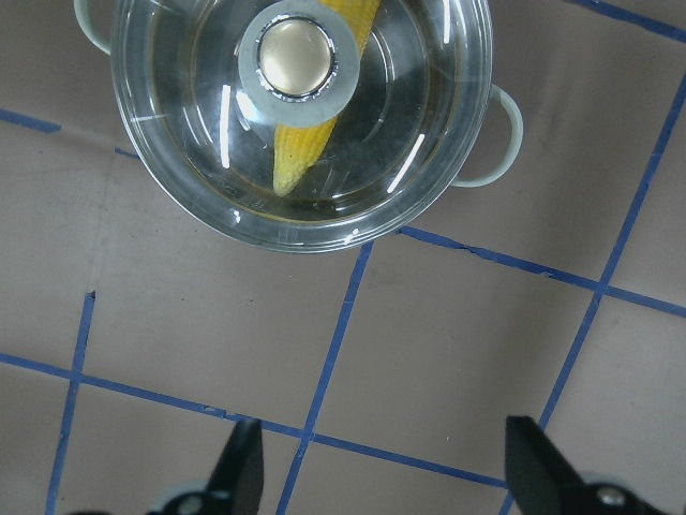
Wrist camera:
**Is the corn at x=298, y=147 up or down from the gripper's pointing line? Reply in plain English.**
For pointing at the corn at x=298, y=147, the required vertical shift in gripper coordinates is up.

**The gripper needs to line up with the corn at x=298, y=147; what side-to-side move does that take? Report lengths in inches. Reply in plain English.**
Relative to the jaws, the side-to-side position of the corn at x=298, y=147 is 1.9 inches to the left.

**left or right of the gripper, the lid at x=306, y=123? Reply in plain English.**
To center on the lid at x=306, y=123, the arm must translate left.

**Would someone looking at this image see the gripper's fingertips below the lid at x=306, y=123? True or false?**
True.

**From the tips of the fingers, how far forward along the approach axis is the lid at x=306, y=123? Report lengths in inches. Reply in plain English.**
The approach depth from the fingertips to the lid at x=306, y=123 is about 5.8 inches.

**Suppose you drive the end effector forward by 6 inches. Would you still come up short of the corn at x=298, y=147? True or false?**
True.

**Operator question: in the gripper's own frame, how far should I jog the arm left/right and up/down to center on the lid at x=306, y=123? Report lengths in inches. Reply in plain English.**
The sideways and vertical offset from the gripper's axis to the lid at x=306, y=123 is 1.4 inches to the left and 4.8 inches up.

